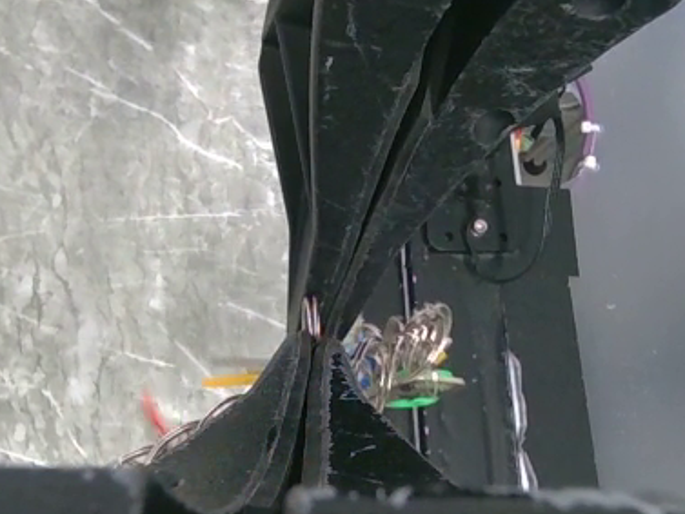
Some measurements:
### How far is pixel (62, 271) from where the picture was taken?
0.435 m

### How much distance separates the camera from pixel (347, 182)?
0.139 m

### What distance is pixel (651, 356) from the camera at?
0.498 m

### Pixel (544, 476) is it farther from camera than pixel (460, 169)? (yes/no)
yes

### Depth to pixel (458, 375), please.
0.466 m

